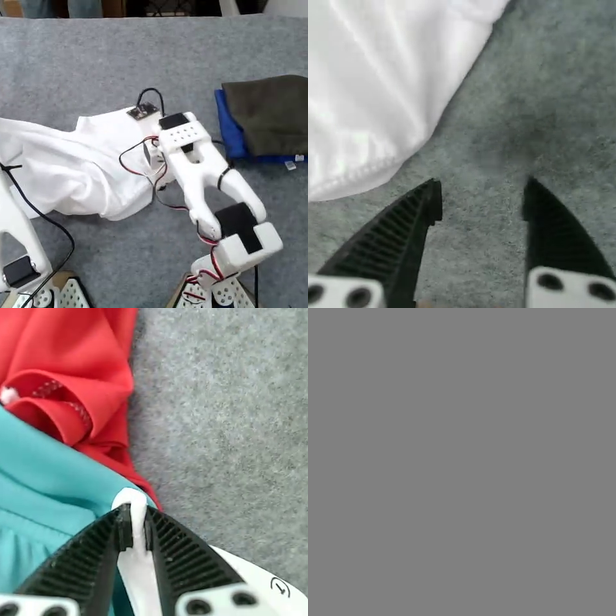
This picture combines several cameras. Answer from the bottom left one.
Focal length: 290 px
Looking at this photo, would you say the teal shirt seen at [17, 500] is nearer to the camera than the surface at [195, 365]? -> Yes.
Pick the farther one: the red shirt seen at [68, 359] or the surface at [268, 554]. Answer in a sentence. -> Seen from the camera, of the red shirt seen at [68, 359] and the surface at [268, 554] the further one is the surface at [268, 554].
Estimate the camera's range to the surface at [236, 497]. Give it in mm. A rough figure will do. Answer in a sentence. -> Seen from the camera, the surface at [236, 497] lies at a depth of 155 mm.
